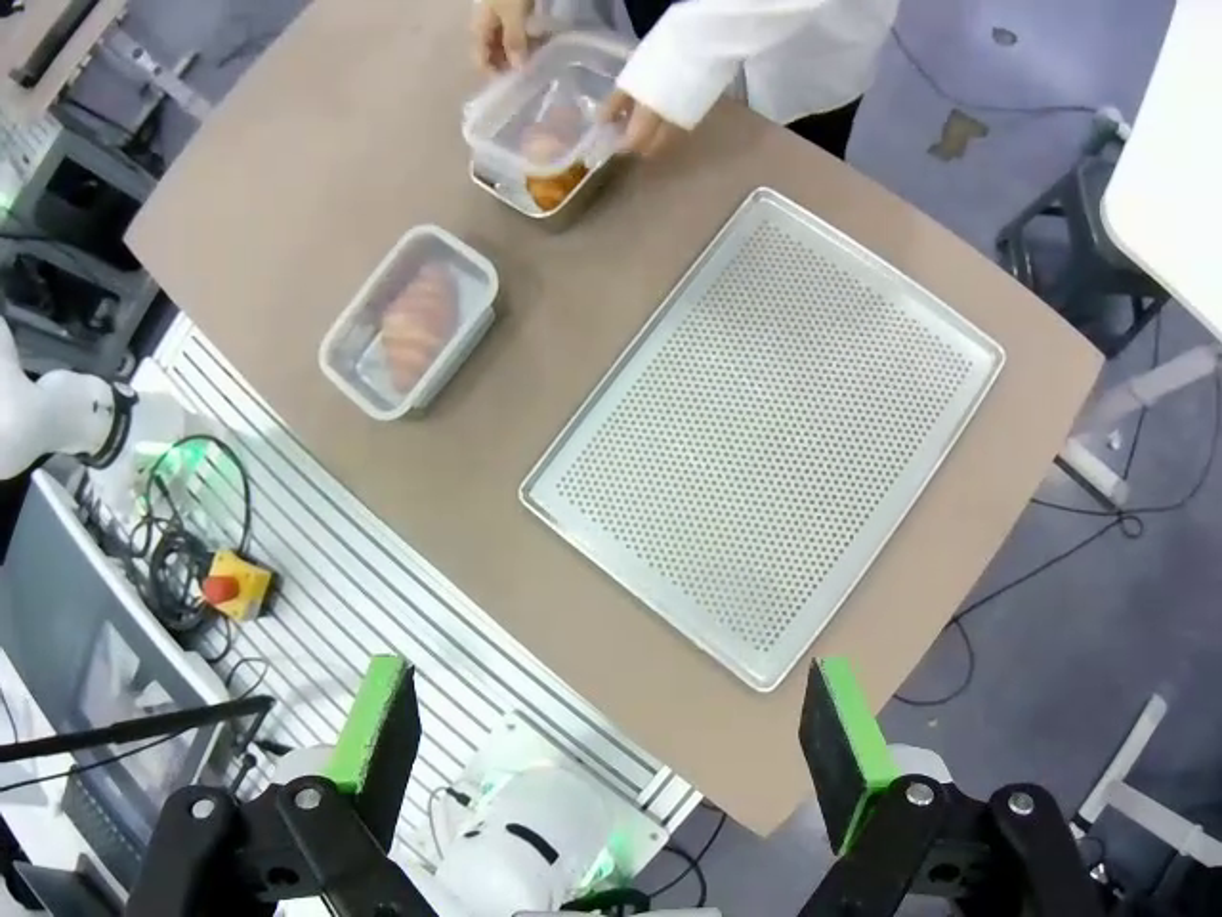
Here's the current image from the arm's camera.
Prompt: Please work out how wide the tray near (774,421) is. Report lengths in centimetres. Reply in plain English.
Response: The breadth of the tray near (774,421) is about 31.1 centimetres.

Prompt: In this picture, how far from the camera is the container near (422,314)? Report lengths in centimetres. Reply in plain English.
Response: From the viewpoint of this photo, the container near (422,314) is 70.4 centimetres away.

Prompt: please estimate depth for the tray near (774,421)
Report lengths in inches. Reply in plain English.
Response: The camera sees the tray near (774,421) at a depth of 25.3 inches.

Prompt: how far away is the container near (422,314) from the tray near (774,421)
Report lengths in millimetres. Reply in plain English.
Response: The Euclidean distance from the tray near (774,421) to the container near (422,314) measures 379 millimetres.

